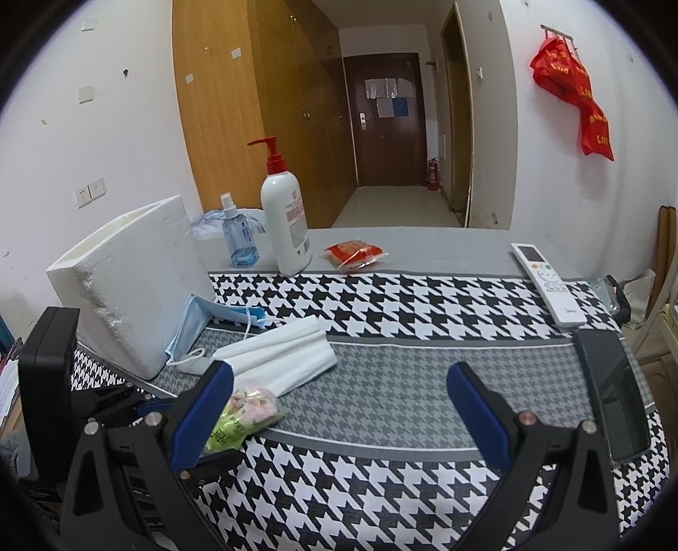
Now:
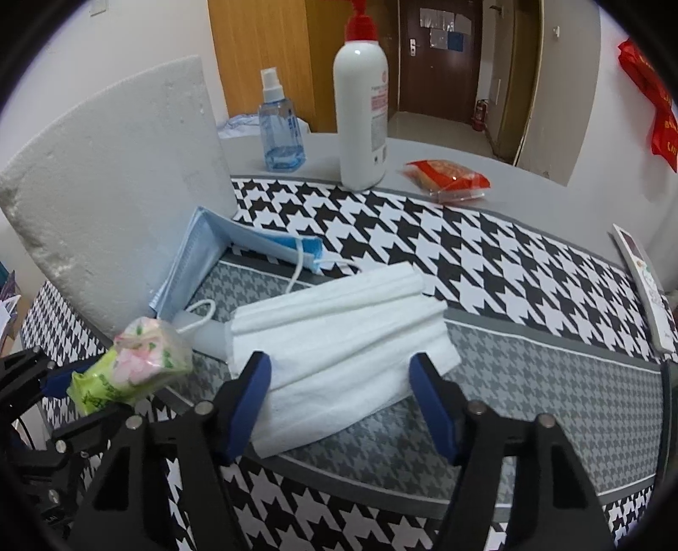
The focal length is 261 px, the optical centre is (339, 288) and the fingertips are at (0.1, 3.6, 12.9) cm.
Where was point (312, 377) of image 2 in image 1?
[253, 374]
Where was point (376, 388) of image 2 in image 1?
[287, 376]
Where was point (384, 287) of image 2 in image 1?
[295, 330]
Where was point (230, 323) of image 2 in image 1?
[212, 356]
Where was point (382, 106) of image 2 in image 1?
[296, 216]
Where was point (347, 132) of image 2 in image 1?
[275, 239]
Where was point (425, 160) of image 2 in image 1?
[336, 245]
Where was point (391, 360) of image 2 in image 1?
[295, 362]
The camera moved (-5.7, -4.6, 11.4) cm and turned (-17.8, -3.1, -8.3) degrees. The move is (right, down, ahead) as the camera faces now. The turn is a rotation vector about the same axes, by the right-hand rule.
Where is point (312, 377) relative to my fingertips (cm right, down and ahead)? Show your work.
In image 1: (253, 374)
Lens distortion: too large to triangulate
Estimated depth: about 11.8 cm
Right of the camera: about -1.3 cm
Down from the camera: about 4.2 cm
Offset = (right, down, depth) - fingertips = (-1.3, 4.2, 11.8) - (0.1, 3.6, 12.9) = (-1.4, 0.6, -1.1) cm
Would closing now pinch that exact spot? yes
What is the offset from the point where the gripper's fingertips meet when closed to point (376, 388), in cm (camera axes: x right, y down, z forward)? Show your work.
In image 1: (287, 376)
Lens distortion: small
With the camera's turn undone = (287, 376) rotated by (17.8, 3.1, 8.3) degrees = (298, 285)
Disparity in y = 285 - 388 = -103 px
Pixels from centre = 285 - 288 = -3 px
Depth = (focal length * move down - pixels from centre * move ahead) / disparity = (261 * (-4.6) - (-3) * 11.4) / (-103) = (-1200.6 - (-34.2)) / (-103) = -1166.4 / (-103) = 11.3 cm
Right of the camera: about 1.7 cm
Down from the camera: about 4.6 cm
Offset = (right, down, depth) - fingertips = (1.7, 4.6, 11.3) - (0.1, 3.6, 12.9) = (1.6, 1.0, -1.6) cm
Would closing now pinch that exact spot? yes
